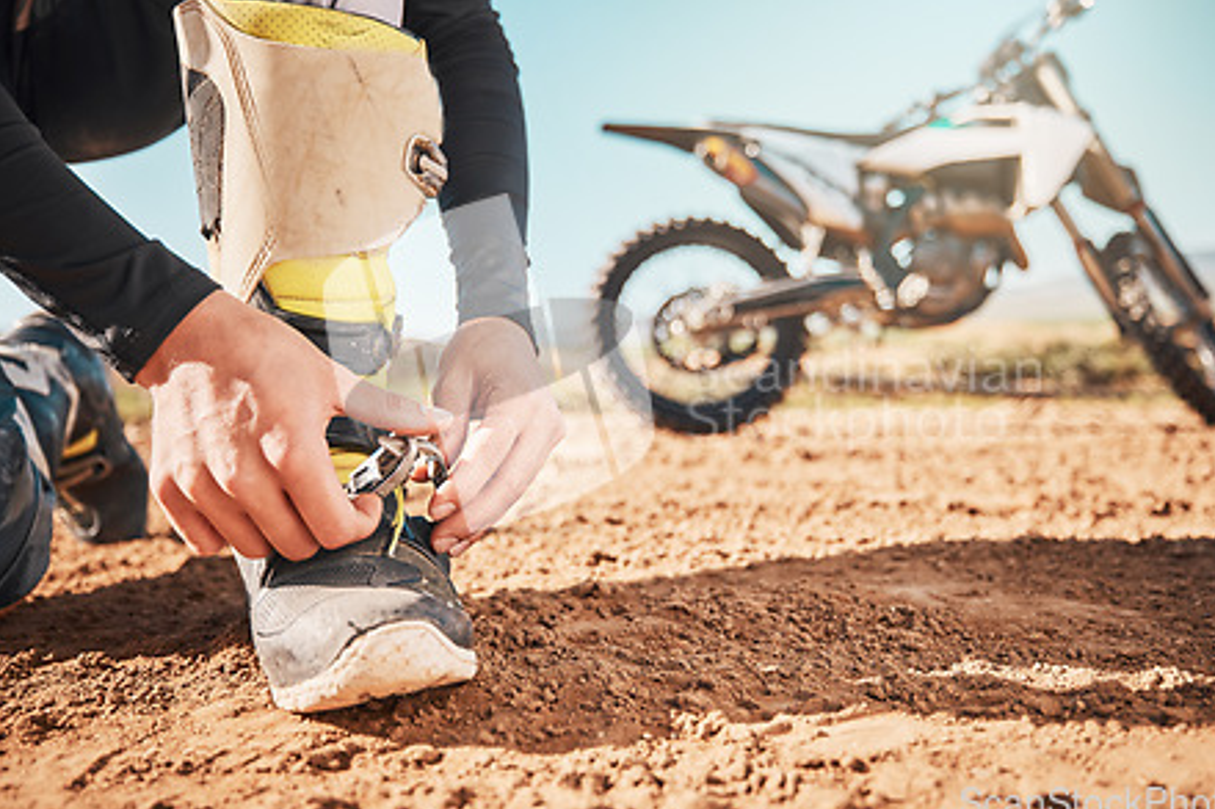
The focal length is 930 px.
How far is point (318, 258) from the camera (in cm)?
52.6
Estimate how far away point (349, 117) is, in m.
0.516
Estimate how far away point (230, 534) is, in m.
0.430
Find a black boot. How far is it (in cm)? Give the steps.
Pixel: (365, 581)
Edges: (343, 321), (360, 702)
Size in pixels = sqrt((360 - 343)^2 + (702 - 321)^2) = 381 px
Physical size: about 20.0 cm
Depth = focal length * physical size / size in pixels = 930 * 20.0 / 381 = 48.8 cm
